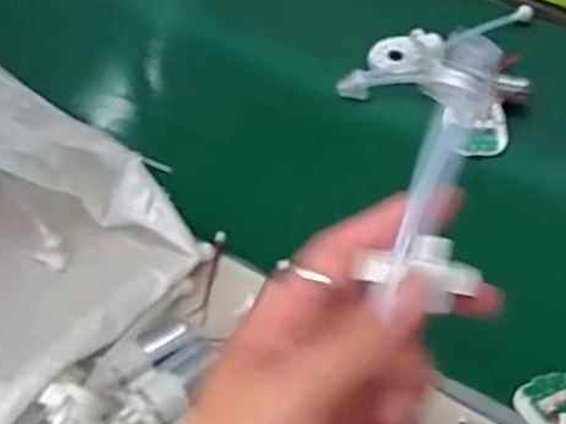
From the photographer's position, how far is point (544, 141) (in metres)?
0.67

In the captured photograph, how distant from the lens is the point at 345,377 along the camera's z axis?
242 mm

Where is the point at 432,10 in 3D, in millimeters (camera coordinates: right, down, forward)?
(156, -205, 796)

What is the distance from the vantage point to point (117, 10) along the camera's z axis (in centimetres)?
148.2

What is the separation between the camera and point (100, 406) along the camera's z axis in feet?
1.48

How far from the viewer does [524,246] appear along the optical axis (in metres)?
0.67

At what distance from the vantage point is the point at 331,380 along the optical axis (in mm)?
240

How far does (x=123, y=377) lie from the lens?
477 millimetres

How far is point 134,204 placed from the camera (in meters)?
0.54

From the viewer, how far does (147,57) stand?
5.297ft

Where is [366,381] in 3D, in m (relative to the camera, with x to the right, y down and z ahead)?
(0.028, 0.056, 0.247)
